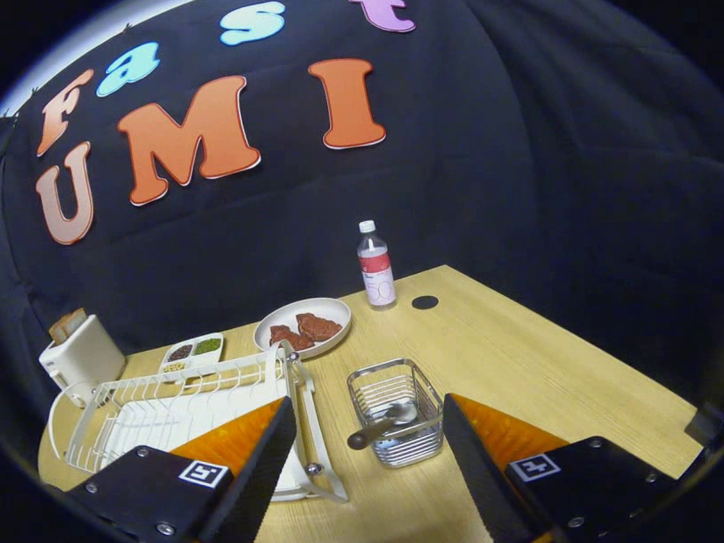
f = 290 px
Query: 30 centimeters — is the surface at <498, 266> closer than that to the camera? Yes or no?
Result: no
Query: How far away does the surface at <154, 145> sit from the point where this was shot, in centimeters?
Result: 50.2 centimeters
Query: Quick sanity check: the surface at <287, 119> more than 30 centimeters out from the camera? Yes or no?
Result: yes
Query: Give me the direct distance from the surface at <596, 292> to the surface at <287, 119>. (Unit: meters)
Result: 0.918 meters
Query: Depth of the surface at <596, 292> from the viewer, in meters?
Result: 0.595 meters
